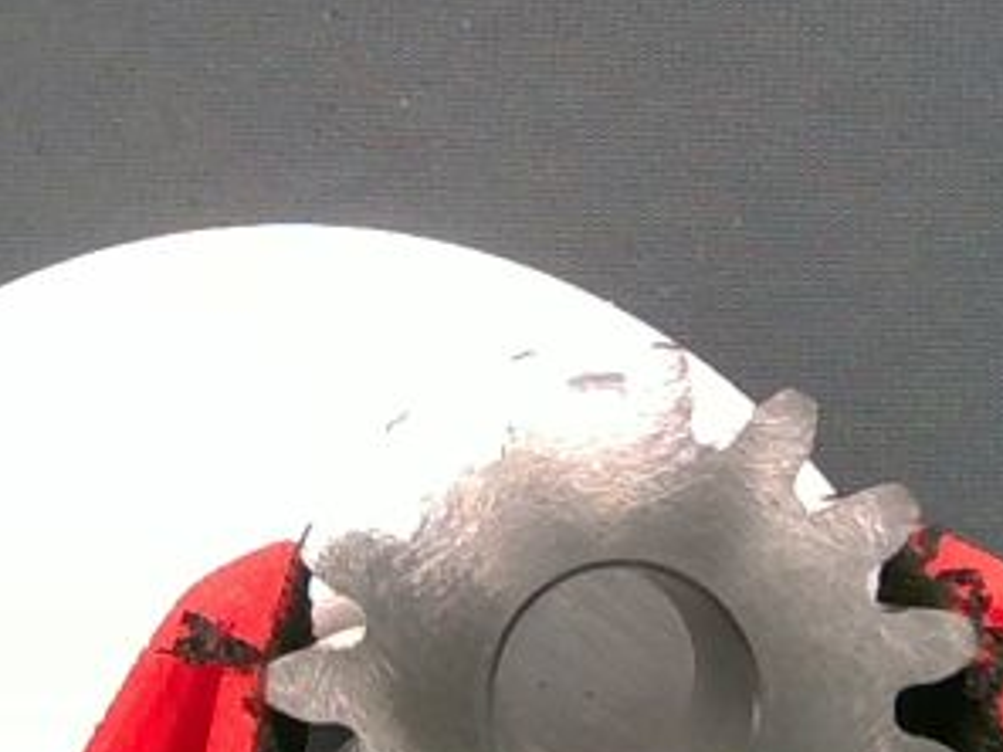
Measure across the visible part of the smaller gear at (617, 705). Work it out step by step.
True size ≈ 3.5 cm
Edge pixels: (271, 690), (891, 718)
Size in pixels = √((891 − 271)² + (718 − 690)²) = 621 px
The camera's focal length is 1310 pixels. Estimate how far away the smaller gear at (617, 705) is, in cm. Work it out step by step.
Distance from the camera = focal length × true size ÷ size in pixels = 1310 × 3.5 ÷ 621 = 7.4 cm
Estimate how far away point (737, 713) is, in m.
0.074
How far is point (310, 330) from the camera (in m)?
0.131
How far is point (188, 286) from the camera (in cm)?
13.0
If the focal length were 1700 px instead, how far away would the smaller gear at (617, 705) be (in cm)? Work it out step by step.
Distance from the camera = focal length × true size ÷ size in pixels = 1700 × 3.5 ÷ 621 = 9.6 cm
